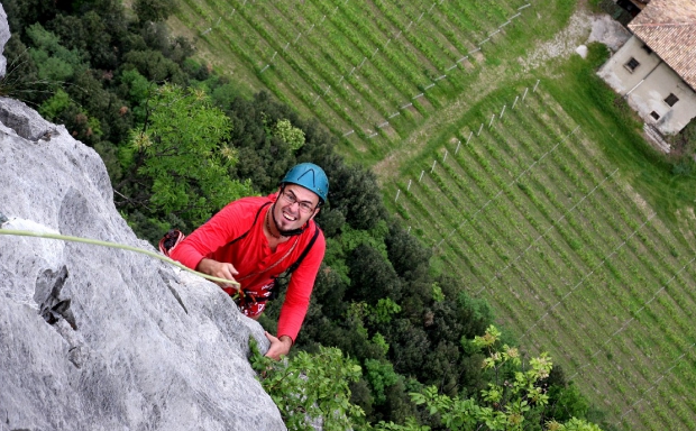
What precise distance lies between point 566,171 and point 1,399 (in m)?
44.3

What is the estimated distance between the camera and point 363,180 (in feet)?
127

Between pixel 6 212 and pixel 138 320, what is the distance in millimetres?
2110

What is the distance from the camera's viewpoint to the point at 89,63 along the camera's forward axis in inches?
1321

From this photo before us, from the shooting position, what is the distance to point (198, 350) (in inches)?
428

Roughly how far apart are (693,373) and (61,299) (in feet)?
144

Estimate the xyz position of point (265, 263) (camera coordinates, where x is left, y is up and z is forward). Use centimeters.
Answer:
(136, -78, 1252)

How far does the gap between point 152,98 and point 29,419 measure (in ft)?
80.6

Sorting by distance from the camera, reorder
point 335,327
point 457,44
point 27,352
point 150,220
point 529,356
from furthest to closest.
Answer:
1. point 457,44
2. point 529,356
3. point 335,327
4. point 150,220
5. point 27,352

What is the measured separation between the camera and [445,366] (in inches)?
1307

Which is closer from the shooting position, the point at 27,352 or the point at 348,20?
the point at 27,352

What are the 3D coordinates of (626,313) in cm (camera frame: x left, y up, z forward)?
(-1655, -583, 4490)

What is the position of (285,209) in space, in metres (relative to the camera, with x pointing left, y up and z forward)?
(0.96, 0.09, 11.70)

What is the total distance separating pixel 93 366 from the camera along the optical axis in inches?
342

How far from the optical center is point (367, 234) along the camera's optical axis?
1492 inches

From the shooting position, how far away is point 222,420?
10.2m

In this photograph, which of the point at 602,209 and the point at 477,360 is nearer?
the point at 477,360

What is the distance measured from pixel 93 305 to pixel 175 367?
56.4 inches

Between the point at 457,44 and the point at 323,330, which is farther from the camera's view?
the point at 457,44

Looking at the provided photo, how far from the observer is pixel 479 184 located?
4510cm

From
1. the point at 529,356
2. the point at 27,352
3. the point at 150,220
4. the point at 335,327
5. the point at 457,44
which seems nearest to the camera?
the point at 27,352

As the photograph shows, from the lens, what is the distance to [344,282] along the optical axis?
34.8 m

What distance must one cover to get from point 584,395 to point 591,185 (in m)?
13.8
